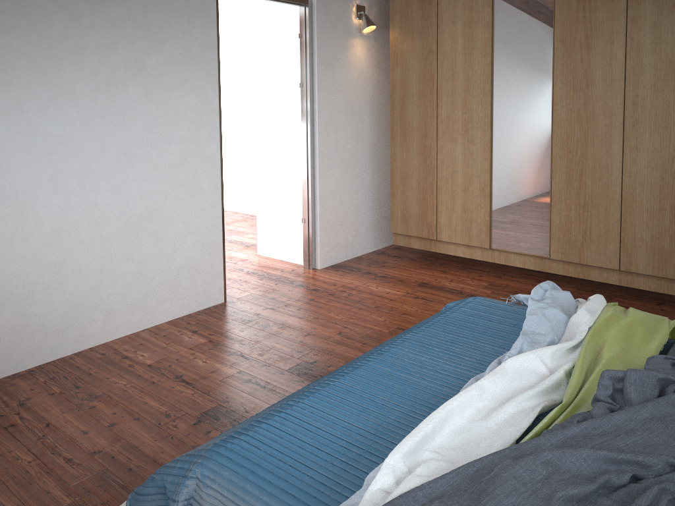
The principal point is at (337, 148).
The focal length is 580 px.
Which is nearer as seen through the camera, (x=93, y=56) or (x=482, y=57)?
(x=93, y=56)

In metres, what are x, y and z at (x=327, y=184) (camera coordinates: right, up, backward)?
(-0.08, -0.29, -4.54)

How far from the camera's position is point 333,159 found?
15.0ft

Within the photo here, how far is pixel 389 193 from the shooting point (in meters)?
5.20

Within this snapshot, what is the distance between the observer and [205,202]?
3.64 m

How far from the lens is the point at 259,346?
10.1ft

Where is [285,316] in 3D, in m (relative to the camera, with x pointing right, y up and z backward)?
(-0.32, -1.03, -3.52)

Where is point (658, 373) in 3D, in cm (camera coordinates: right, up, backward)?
(92, -65, -165)

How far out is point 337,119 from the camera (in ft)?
15.1

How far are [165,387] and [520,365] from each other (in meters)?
1.61

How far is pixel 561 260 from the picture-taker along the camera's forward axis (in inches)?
153

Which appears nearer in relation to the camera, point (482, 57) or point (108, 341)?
point (108, 341)

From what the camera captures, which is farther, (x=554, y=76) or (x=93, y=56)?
(x=554, y=76)

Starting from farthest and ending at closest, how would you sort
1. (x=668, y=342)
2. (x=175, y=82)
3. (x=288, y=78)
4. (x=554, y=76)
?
(x=288, y=78) → (x=554, y=76) → (x=175, y=82) → (x=668, y=342)

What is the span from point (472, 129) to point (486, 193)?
477mm

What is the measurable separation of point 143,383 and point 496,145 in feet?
9.00

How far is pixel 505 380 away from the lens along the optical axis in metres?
1.95

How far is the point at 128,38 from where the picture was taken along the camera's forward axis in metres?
3.19

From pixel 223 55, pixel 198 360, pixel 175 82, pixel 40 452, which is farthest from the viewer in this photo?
pixel 223 55

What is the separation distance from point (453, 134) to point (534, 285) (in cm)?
122

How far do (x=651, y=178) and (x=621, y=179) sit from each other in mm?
171

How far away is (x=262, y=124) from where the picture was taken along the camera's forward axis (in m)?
4.83

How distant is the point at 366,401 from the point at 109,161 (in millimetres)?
1964
